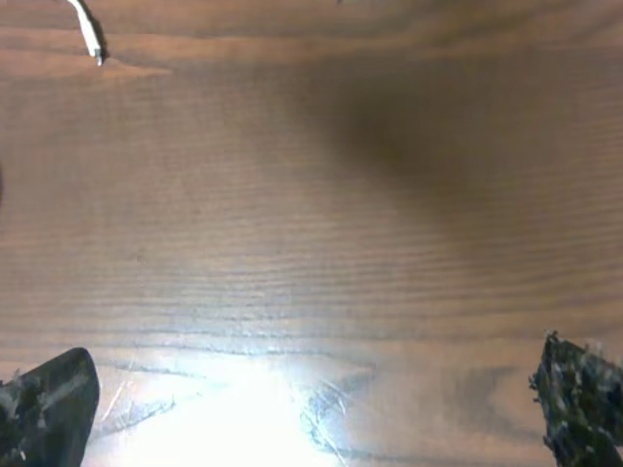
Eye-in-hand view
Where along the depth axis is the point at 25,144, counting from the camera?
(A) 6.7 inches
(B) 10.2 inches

(B) 10.2 inches

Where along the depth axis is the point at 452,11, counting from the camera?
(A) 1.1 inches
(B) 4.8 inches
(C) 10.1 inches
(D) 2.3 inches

(C) 10.1 inches

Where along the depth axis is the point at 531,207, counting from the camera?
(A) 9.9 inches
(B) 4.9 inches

(A) 9.9 inches

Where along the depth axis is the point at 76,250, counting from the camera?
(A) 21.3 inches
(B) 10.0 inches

(B) 10.0 inches

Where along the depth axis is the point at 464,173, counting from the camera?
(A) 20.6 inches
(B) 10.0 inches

(B) 10.0 inches

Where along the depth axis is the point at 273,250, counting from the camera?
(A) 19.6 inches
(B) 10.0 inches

(B) 10.0 inches

